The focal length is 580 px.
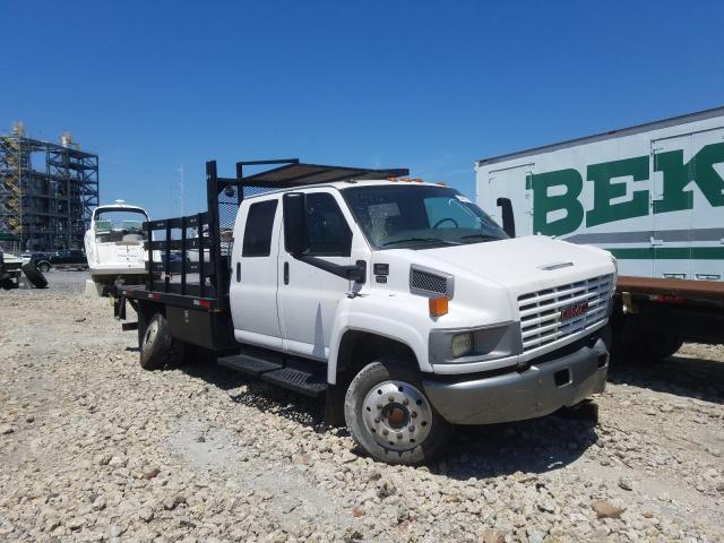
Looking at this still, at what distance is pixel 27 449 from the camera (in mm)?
4871

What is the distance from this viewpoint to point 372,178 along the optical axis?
259 inches

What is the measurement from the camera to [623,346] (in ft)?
23.0

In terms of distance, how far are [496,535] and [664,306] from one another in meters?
3.84

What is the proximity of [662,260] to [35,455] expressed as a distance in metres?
7.37

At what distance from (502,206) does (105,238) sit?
41.5 ft

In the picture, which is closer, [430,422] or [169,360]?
[430,422]

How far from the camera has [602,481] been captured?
12.7 feet

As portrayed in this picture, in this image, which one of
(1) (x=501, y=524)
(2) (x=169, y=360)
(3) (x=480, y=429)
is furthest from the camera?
(2) (x=169, y=360)

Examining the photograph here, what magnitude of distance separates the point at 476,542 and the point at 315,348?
2.25 m

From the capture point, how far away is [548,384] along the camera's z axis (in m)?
3.79

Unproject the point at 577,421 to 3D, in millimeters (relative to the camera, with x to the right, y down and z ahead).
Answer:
(1857, 1291, 4973)

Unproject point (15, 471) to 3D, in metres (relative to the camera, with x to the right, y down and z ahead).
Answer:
(-2.64, 1.52, 4.39)

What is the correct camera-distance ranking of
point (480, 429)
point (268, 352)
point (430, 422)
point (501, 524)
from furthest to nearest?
point (268, 352) → point (480, 429) → point (430, 422) → point (501, 524)

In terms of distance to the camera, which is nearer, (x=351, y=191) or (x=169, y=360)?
(x=351, y=191)

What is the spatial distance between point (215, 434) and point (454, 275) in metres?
2.69

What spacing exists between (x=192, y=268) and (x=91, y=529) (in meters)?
3.75

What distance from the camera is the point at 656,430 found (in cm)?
496

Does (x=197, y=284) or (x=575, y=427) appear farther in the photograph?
(x=197, y=284)

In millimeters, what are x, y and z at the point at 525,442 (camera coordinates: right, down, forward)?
(1289, 1351, 4551)

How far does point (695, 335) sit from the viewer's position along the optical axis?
5883 mm

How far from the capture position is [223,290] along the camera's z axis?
626 centimetres

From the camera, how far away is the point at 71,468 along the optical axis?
433cm
